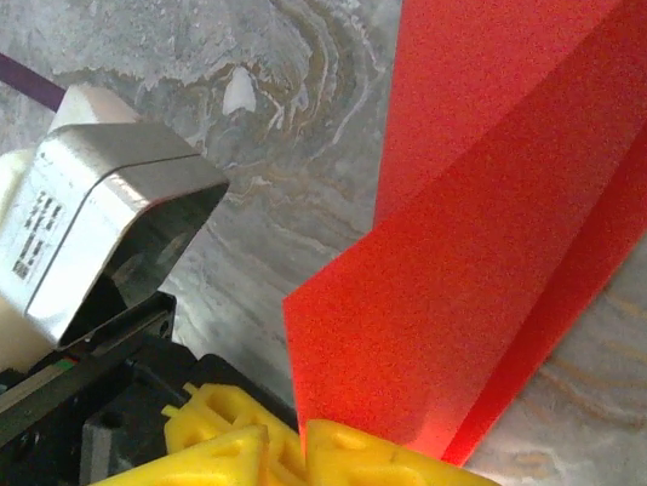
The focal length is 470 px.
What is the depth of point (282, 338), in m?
0.164
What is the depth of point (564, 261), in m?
0.094
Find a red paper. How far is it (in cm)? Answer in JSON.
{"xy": [530, 83], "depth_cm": 9.7}
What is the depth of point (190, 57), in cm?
20.7
